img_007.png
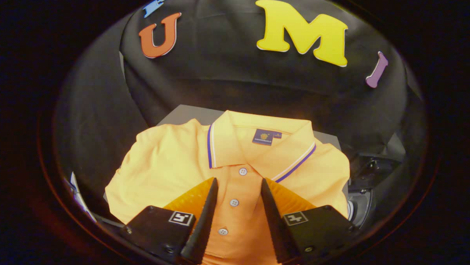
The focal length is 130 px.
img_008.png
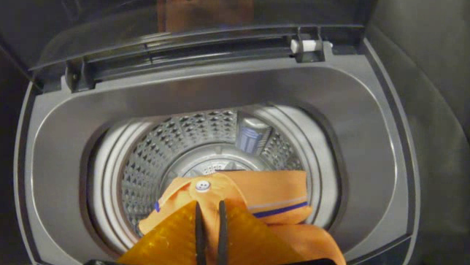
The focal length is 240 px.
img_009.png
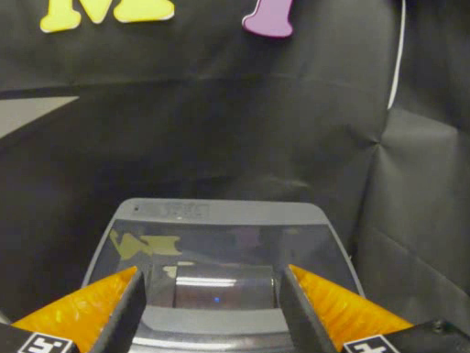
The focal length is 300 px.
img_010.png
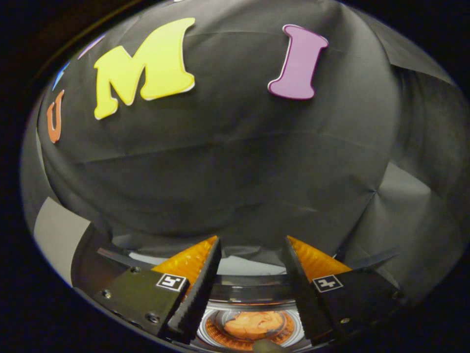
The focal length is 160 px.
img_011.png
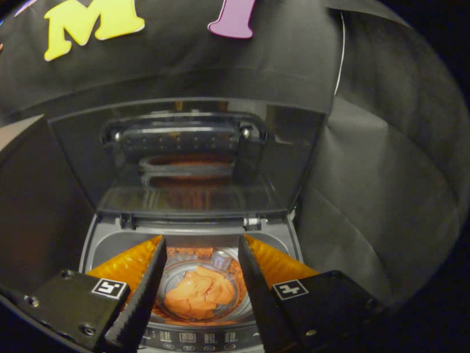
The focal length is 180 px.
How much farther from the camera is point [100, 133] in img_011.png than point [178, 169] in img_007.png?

29 mm

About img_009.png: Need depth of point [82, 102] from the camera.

623 mm

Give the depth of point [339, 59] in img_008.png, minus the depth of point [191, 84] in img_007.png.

-331 mm

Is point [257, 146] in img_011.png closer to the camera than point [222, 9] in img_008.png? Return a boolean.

False

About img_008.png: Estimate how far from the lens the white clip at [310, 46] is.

206 mm

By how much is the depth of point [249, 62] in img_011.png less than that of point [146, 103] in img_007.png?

200 mm

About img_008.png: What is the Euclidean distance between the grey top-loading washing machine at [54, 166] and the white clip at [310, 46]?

305 mm

